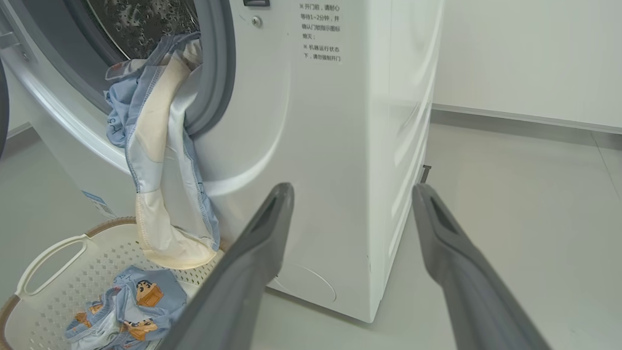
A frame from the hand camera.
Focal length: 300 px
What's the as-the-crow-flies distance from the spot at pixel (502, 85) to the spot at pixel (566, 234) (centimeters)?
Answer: 41.2 cm.
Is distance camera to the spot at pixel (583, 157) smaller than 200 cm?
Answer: Yep.
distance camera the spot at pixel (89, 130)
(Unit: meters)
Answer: 0.461 m.
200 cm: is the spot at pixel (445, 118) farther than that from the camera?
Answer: Nope.
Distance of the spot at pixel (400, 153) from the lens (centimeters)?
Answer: 38.0 cm.
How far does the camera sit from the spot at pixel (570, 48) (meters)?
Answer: 0.643 m.
